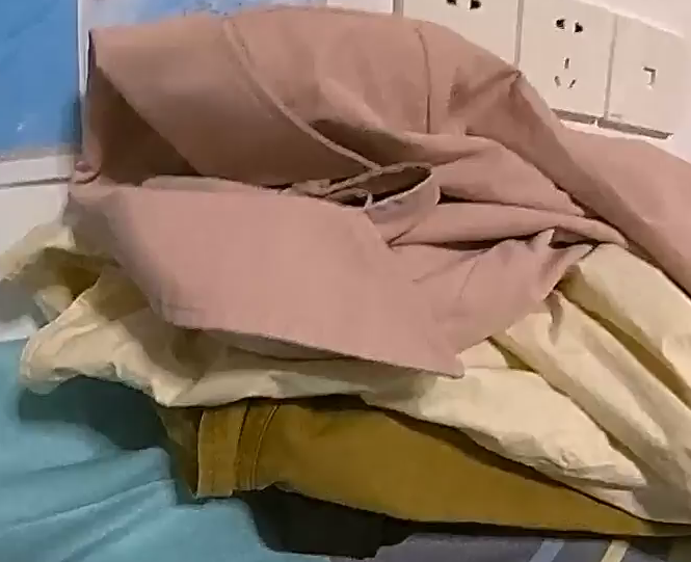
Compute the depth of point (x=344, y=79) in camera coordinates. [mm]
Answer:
284 millimetres
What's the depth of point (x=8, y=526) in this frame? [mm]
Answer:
272 millimetres
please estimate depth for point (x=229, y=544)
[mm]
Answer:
282 millimetres
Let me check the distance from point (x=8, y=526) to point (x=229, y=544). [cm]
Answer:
11.6 centimetres
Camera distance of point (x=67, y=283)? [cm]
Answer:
33.0 centimetres
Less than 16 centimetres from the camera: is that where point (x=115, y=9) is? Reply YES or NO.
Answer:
NO
